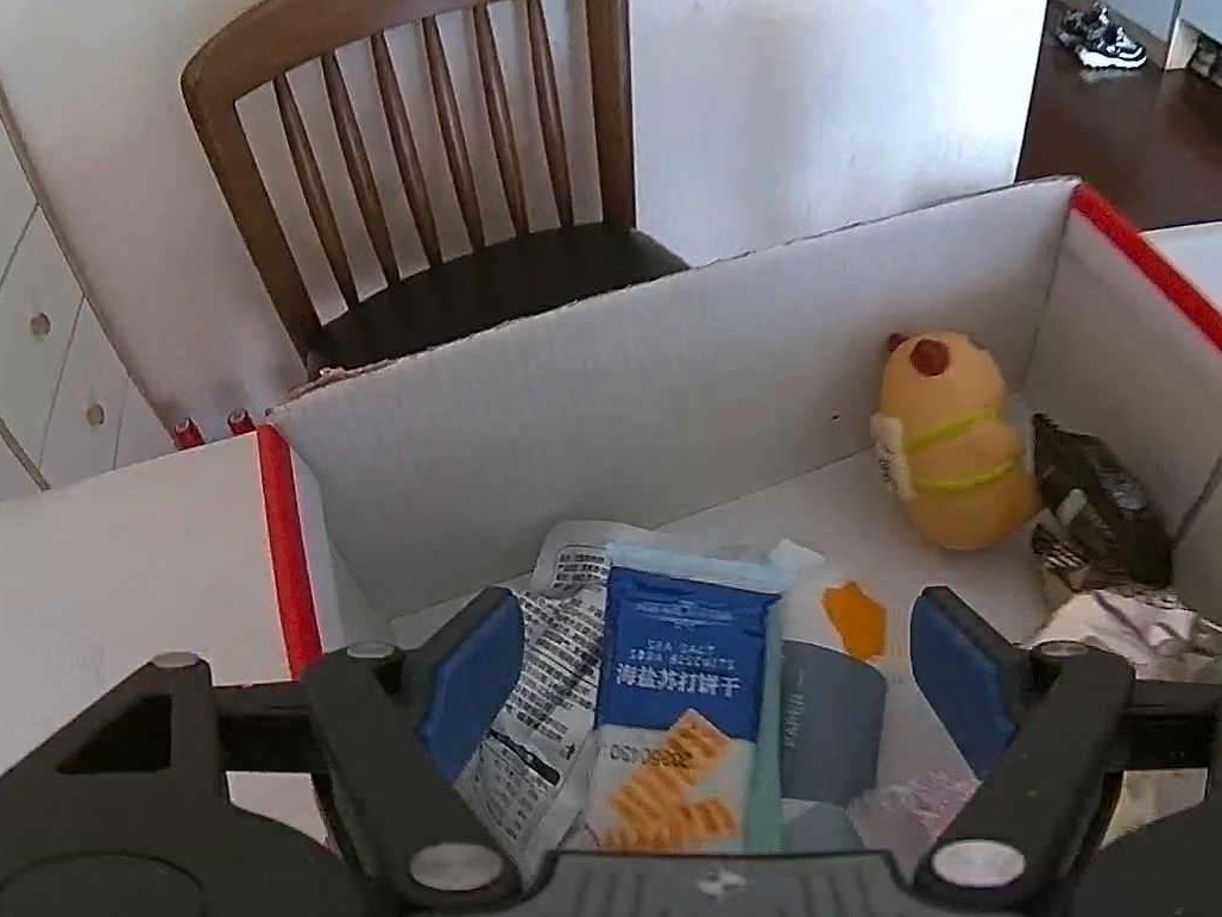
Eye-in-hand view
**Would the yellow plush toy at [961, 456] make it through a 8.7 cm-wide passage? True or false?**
true

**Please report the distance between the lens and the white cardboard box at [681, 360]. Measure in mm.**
Roughly 272 mm.

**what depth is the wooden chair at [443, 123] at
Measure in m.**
Somewhere near 0.878 m.

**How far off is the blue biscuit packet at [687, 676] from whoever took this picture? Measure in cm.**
Roughly 21.7 cm from the viewpoint.

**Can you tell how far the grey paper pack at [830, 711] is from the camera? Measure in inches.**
Around 9.3 in.

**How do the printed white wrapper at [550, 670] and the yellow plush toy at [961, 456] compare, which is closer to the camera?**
The closer one is the printed white wrapper.

